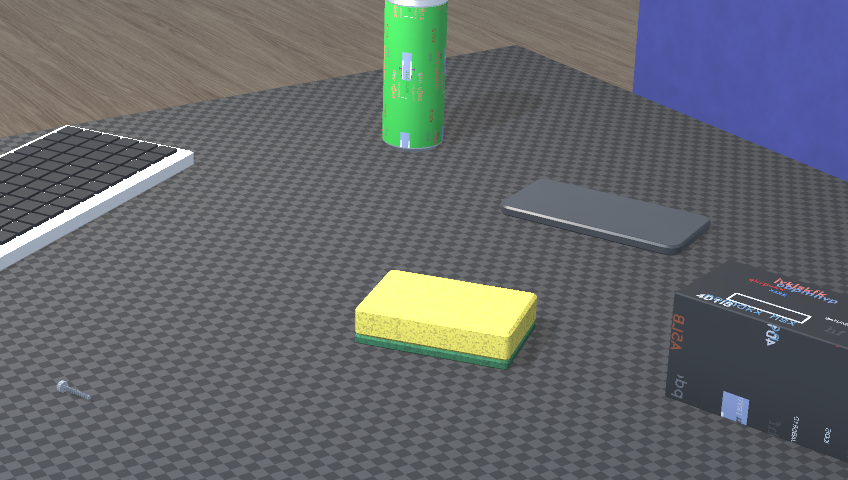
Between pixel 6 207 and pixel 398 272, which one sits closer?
pixel 398 272

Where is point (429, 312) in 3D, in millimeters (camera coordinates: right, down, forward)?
(4, 48, 1124)

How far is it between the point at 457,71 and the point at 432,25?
0.260m

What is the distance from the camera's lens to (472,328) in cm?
110.6

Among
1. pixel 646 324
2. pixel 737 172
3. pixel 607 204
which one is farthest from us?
pixel 737 172

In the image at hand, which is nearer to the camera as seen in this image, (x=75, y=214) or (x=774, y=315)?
(x=774, y=315)

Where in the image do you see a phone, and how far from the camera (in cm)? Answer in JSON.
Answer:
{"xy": [607, 216], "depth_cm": 133.3}

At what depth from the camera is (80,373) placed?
42.84 inches

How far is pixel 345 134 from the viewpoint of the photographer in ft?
4.969

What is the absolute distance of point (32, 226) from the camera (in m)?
1.264

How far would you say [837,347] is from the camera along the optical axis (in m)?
0.992

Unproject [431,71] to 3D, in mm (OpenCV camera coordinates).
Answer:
(6, -142, 1450)

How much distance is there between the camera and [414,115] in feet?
4.794

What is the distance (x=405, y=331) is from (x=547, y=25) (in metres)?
3.599

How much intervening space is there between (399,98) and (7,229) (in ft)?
1.204

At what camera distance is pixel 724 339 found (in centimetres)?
104.0

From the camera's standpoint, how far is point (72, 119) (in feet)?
12.594

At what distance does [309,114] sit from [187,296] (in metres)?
0.399
